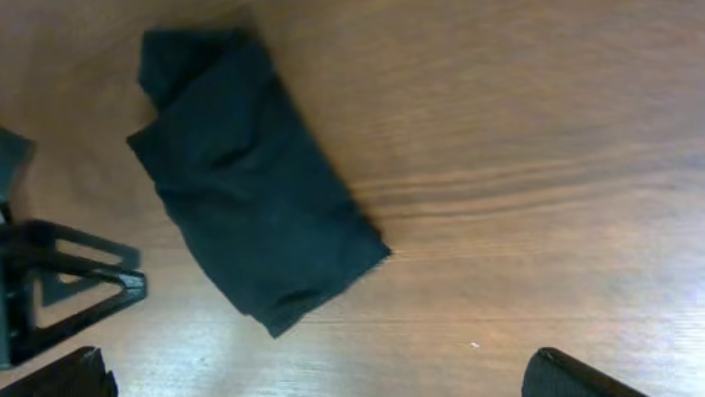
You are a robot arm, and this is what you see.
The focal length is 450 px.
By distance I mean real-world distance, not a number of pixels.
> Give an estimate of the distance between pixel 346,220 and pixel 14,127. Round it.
Close to 0.38 meters.
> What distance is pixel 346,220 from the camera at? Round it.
Roughly 0.31 meters from the viewpoint.
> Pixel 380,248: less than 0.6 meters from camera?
Yep.
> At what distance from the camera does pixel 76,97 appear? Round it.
Close to 0.39 meters.
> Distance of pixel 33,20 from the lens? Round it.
Around 0.39 meters.
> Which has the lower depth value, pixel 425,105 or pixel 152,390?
Pixel 425,105.
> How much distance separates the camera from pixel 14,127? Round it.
I'd estimate 0.44 meters.
